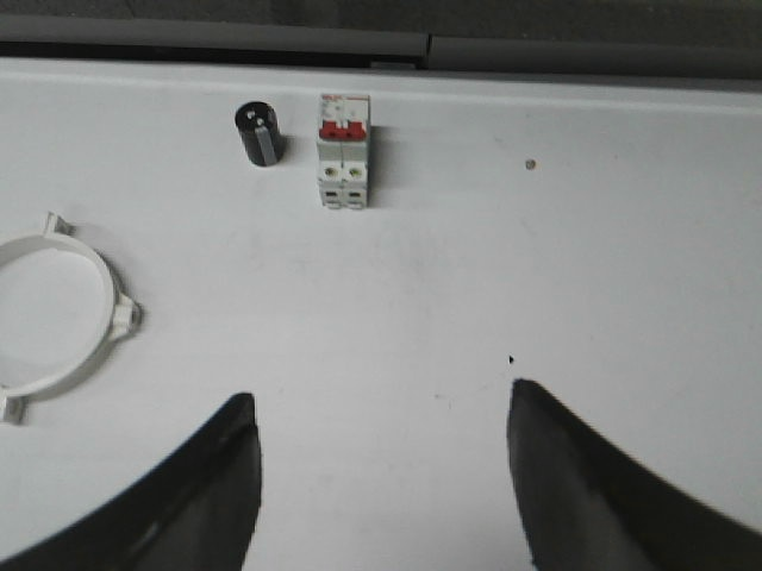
Where is the dark cylinder at [255, 118] left-right relative to the gripper fingers, and how far, in m?
Answer: To be in line with the dark cylinder at [255, 118], the fingertips should slide 0.095 meters left.
Advance the TCP 0.69 meters along its approach direction: would it remain short of the dark cylinder at [255, 118]? Answer yes or no.
Answer: no
In the robot's wrist image, does the tool tip move up or down to aim at the dark cylinder at [255, 118]?
Answer: In the wrist camera frame, the gripper points at the dark cylinder at [255, 118] by going up.
